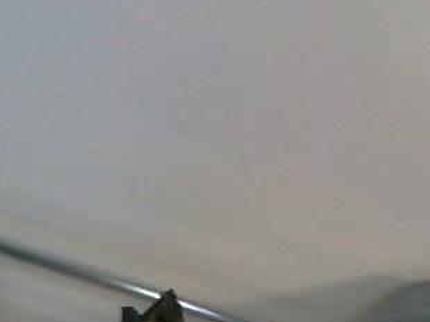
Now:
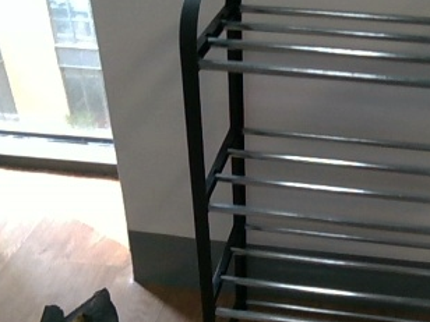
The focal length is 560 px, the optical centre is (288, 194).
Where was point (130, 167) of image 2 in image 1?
out of view
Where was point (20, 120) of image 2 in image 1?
out of view
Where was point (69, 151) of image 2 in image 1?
out of view
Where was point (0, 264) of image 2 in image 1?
out of view
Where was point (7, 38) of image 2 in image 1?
out of view
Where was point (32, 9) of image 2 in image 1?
out of view
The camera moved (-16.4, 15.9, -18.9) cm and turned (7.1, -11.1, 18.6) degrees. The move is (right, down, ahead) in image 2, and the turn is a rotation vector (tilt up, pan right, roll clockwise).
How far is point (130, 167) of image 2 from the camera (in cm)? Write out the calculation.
Same point in image 1: out of view, so can't triangulate
Depth ≈ 85.7 cm
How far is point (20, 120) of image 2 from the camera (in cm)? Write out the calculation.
Same point in image 1: out of view, so can't triangulate
Depth ≈ 144.8 cm
